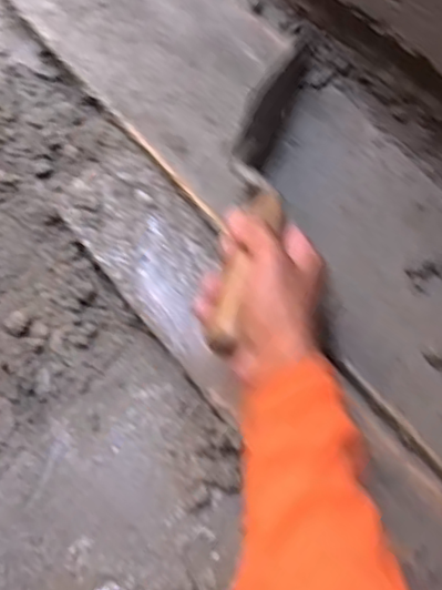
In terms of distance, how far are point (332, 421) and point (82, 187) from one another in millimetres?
312

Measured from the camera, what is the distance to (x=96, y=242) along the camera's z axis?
58.2 cm

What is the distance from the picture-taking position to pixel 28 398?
0.579 meters

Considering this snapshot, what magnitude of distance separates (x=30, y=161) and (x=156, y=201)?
129 millimetres

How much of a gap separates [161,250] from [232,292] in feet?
0.446

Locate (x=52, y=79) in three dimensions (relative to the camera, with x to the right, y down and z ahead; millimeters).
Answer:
(-159, -204, 636)

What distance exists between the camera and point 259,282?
0.447m

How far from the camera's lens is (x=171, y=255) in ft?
1.900

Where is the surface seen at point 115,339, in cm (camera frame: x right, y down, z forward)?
(-9.0, 3.8, 59.2)

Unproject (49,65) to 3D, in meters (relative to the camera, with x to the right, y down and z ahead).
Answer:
(-0.163, -0.217, 0.638)

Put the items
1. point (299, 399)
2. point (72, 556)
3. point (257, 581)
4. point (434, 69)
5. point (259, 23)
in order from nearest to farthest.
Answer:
point (257, 581), point (299, 399), point (434, 69), point (72, 556), point (259, 23)

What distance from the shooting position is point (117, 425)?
576 mm

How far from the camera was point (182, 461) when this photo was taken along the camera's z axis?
568 mm

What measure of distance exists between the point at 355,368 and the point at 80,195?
10.56 inches

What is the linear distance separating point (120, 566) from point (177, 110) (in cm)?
37.7

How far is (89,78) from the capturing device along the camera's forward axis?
0.597m

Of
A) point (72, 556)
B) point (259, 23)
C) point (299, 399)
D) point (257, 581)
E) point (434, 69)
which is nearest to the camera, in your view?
point (257, 581)

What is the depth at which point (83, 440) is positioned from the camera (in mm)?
574

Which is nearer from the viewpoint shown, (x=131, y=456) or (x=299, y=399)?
(x=299, y=399)

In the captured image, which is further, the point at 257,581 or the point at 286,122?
the point at 286,122

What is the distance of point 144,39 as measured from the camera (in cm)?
61.1

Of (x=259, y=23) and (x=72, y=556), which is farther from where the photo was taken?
(x=259, y=23)
